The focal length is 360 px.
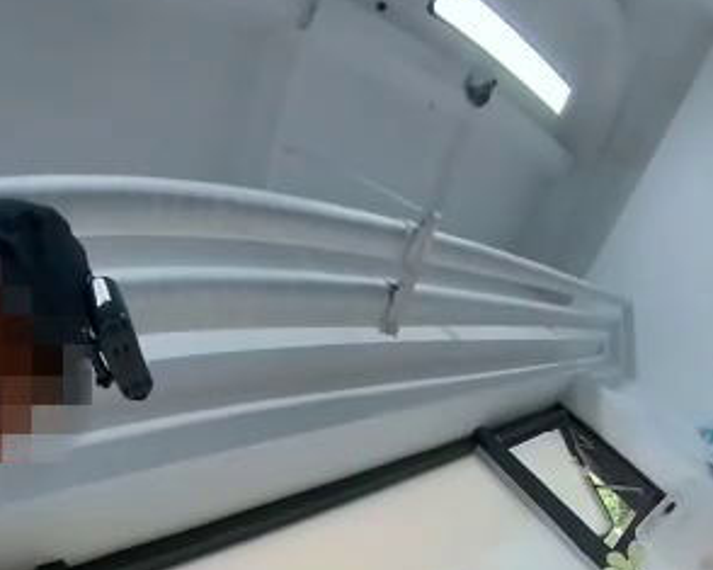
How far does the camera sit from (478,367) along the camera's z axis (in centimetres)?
168.7

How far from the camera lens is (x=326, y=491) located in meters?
1.098

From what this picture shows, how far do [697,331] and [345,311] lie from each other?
258.8 centimetres

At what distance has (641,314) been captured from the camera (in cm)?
236.5

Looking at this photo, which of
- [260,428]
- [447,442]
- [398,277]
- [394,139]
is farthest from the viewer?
[394,139]

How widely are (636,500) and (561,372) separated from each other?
0.933 metres

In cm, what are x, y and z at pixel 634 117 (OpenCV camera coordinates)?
(213.2, -157.5, 257.3)

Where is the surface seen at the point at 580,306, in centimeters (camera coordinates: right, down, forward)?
(142.8, 6.7, 211.9)

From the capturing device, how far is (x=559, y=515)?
1.139 meters

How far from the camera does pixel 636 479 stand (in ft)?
4.896

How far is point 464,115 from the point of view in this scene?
2.374m

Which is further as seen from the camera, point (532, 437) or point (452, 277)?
point (532, 437)

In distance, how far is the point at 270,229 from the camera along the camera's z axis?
90.6 centimetres

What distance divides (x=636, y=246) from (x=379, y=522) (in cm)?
281.9

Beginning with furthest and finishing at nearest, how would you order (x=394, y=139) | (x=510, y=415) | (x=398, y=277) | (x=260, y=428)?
1. (x=394, y=139)
2. (x=510, y=415)
3. (x=398, y=277)
4. (x=260, y=428)

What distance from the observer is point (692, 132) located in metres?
2.159

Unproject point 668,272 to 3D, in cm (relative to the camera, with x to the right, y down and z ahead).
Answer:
(228.8, -26.5, 222.0)

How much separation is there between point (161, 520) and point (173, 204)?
2.419 ft

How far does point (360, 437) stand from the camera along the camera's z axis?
3.563 ft

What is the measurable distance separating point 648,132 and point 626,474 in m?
2.695

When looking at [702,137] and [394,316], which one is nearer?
[394,316]

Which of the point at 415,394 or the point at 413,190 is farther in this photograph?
the point at 413,190

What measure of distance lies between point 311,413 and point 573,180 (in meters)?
3.121
